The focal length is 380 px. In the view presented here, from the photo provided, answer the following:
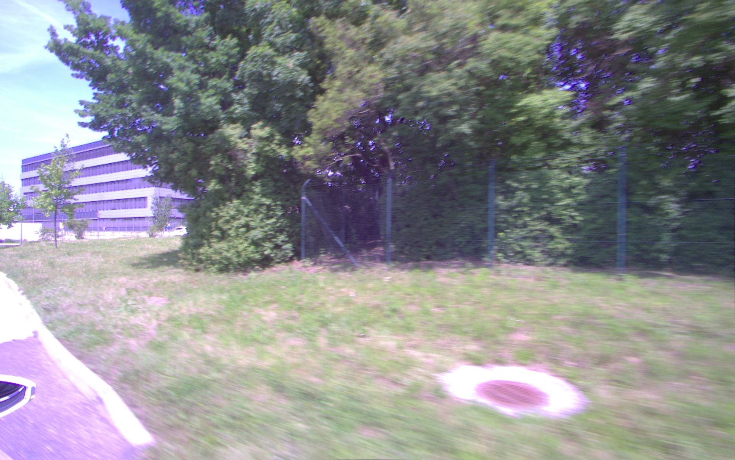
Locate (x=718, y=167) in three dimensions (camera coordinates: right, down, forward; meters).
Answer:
(7.14, -1.35, 7.66)

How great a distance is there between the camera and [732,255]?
7.75 m

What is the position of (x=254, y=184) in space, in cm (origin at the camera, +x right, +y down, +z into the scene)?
(-399, -177, 1321)

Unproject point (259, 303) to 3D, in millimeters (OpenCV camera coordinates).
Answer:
(-2073, 1221, 7208)

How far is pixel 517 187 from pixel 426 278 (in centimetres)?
323

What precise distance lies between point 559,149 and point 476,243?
323 cm

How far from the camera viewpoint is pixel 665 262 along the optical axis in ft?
26.7

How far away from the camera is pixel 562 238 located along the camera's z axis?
30.0 feet

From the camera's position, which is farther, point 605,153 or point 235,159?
point 235,159

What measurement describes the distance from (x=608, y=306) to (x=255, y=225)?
875 centimetres

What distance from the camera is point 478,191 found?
9733 mm

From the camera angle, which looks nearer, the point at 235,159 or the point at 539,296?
the point at 539,296

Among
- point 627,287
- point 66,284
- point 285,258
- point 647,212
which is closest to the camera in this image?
point 627,287

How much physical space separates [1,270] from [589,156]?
2032cm

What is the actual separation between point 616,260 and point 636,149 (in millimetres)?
2432

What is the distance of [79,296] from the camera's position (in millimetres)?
7935

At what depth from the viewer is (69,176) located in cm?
2238

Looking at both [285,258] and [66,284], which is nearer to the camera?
[66,284]

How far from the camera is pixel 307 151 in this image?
9789 mm

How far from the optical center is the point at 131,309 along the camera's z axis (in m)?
6.56

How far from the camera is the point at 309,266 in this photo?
35.6ft

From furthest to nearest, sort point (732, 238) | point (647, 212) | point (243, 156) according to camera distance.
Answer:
point (243, 156) → point (647, 212) → point (732, 238)

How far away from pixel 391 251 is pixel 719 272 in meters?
6.96
